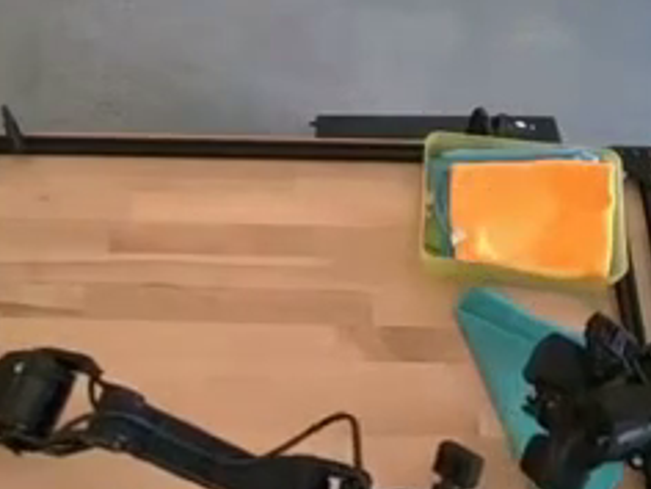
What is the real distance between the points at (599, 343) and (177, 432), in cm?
42.3
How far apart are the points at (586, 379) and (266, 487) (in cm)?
31.1
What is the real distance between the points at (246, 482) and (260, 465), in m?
0.019
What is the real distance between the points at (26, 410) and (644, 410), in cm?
51.1
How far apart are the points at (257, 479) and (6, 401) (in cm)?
22.7
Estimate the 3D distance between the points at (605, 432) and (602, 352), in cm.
18.5
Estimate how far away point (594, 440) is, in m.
0.720
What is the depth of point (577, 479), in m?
0.824
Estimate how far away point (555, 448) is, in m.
0.820
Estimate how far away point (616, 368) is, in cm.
80.5
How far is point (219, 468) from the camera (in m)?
0.763
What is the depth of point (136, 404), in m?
0.740
